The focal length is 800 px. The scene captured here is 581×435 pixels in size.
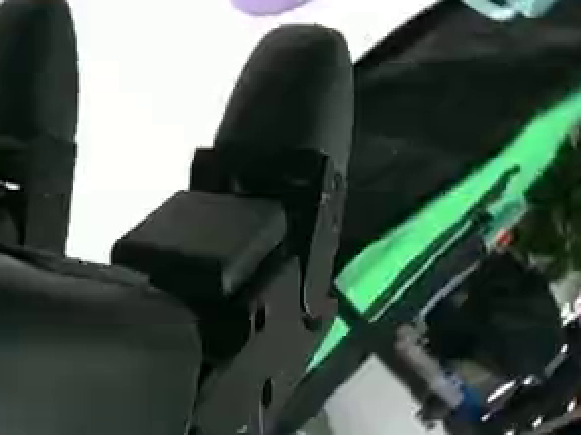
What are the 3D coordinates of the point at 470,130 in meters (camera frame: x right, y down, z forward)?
(0.235, -0.116, 1.061)

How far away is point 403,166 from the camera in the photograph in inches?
39.85

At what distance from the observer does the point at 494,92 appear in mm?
1092

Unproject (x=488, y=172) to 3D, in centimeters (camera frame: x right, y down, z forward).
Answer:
(26.9, -6.3, 111.4)

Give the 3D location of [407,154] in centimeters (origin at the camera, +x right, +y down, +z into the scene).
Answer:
(14.7, -8.1, 102.0)

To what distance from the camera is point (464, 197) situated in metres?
1.103

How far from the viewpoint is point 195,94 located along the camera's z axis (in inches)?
19.01

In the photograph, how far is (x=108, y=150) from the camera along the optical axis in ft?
1.470

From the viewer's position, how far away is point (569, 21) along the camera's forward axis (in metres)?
1.173

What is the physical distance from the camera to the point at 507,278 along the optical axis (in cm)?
300.7

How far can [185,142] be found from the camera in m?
0.525

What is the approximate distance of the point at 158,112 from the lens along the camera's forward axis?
46.2 cm
